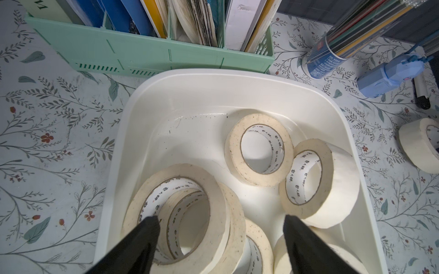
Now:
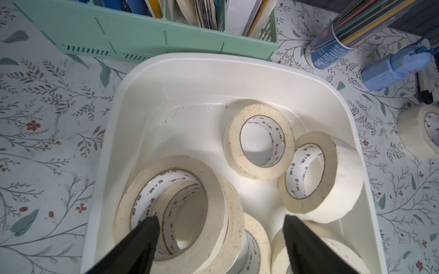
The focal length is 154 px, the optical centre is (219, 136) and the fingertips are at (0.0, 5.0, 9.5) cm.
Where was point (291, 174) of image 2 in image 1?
[292, 180]
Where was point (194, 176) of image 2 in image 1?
[197, 183]
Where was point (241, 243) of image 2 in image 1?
[243, 248]
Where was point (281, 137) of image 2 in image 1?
[280, 144]
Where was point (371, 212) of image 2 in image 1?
[370, 216]
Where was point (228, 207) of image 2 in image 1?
[229, 213]
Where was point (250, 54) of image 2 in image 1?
[249, 67]
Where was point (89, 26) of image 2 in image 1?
[101, 47]
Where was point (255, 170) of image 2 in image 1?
[256, 177]
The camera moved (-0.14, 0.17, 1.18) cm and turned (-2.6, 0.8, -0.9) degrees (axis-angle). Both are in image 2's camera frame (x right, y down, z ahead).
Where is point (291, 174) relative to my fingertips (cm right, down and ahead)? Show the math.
Same point in image 1: (292, 180)
Lens distortion: small
Without the rotation = (292, 180) rotated by (2.6, -0.8, 0.9) degrees = (288, 173)
Shift in x = 288 - 291 = -3 px, too small to triangulate
Depth ≈ 26.7 cm
Right of the camera ≈ 12.6 cm
Down from the camera ≈ 6.1 cm
From the fingertips = (right, down, depth) - fingertips = (12.6, 6.1, 26.7) - (0.0, 5.0, 9.5) = (12.6, 1.1, 17.2) cm
Between the fingers? no
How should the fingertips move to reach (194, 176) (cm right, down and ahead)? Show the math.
Same point in image 1: (197, 183)
Lens distortion: small
Without the rotation = (197, 183) rotated by (2.6, -0.8, 0.9) degrees = (194, 175)
Shift in y = 175 - 176 = -1 px, too small to triangulate
Depth ≈ 17.3 cm
Right of the camera ≈ -2.7 cm
Down from the camera ≈ 4.2 cm
From the fingertips = (right, down, depth) - fingertips = (-2.7, 4.2, 17.3) - (0.0, 5.0, 9.5) = (-2.7, -0.8, 7.8) cm
Between the fingers? no
